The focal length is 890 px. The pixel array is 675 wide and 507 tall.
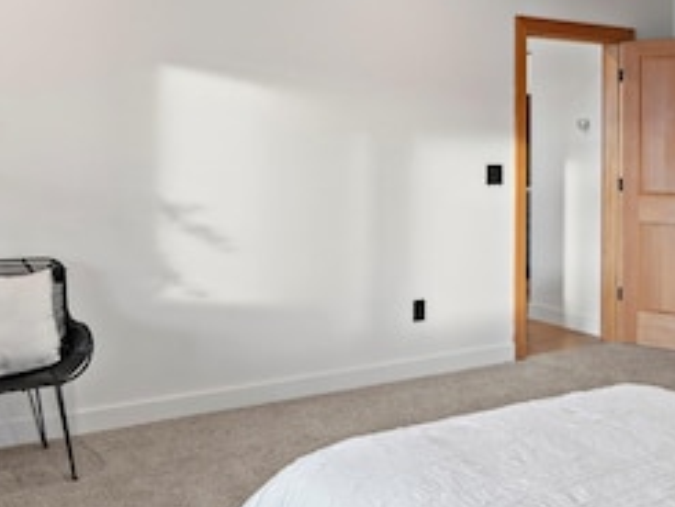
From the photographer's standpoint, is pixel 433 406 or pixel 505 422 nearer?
pixel 505 422

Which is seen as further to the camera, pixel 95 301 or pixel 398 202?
pixel 398 202

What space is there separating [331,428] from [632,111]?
3078mm

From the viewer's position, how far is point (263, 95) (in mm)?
4324

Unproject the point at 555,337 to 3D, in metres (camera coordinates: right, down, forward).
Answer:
(1.43, 0.53, 6.11)

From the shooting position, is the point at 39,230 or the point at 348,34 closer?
the point at 39,230

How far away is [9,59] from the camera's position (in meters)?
3.58

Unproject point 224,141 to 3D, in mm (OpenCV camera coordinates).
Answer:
(-552, -545, 4224)

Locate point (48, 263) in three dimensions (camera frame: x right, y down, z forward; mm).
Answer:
(-1207, 34, 3649)

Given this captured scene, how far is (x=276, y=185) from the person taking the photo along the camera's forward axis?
4.42 metres

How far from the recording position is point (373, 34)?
4666mm

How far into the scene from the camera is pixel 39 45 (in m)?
3.65

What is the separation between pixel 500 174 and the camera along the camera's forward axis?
5252mm

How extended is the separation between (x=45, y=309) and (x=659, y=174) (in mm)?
3998

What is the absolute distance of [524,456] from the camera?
2.10 m

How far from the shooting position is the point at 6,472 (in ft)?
11.4

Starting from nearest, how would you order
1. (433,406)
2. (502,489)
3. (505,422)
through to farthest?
1. (502,489)
2. (505,422)
3. (433,406)

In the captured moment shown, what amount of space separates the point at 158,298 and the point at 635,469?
2.55 m

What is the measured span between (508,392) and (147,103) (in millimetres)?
2357

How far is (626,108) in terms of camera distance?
5.83 meters

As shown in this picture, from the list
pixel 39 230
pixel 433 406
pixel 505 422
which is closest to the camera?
pixel 505 422

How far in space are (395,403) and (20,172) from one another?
6.93ft

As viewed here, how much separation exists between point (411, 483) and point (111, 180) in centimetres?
244
